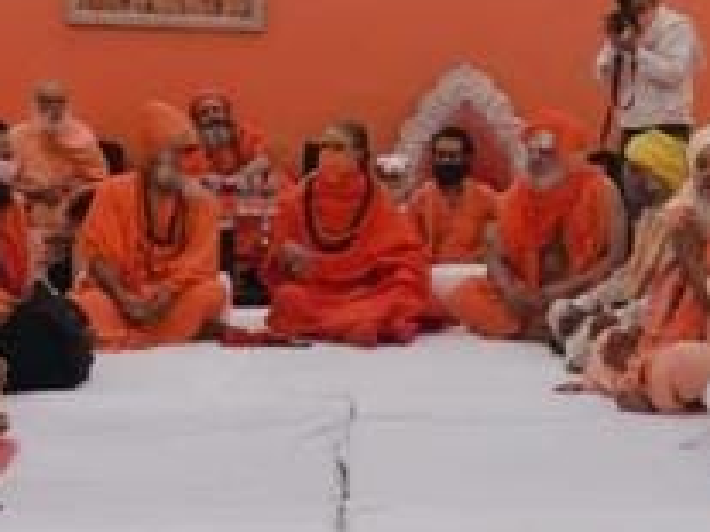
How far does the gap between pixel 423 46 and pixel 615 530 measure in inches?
251

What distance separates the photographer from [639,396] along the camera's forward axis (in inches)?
205

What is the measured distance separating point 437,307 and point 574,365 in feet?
4.14

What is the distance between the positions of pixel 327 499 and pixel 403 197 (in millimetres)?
5179

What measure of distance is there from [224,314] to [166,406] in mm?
1821

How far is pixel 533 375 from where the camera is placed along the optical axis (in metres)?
5.95

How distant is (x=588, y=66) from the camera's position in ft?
32.2

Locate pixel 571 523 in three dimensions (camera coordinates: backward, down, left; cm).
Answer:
(-372, 54, -46)

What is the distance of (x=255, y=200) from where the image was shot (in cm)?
815

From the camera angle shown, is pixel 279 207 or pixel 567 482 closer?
pixel 567 482

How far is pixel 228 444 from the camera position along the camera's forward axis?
15.0ft

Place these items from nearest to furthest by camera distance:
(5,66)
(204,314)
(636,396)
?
(636,396) < (204,314) < (5,66)

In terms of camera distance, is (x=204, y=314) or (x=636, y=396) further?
(x=204, y=314)

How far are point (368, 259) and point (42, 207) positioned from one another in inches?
79.5

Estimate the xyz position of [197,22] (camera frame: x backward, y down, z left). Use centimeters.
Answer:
(-968, -132, 85)

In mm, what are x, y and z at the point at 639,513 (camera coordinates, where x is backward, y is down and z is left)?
(-3847, 540, -623)

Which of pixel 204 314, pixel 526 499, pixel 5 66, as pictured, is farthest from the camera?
pixel 5 66

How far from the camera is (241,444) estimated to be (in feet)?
15.0

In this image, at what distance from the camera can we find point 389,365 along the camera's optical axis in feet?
20.2

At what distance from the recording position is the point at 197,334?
6866 millimetres

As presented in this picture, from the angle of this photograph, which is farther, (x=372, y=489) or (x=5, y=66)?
(x=5, y=66)

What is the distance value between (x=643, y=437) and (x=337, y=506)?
1.18 m

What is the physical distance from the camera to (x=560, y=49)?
9809mm
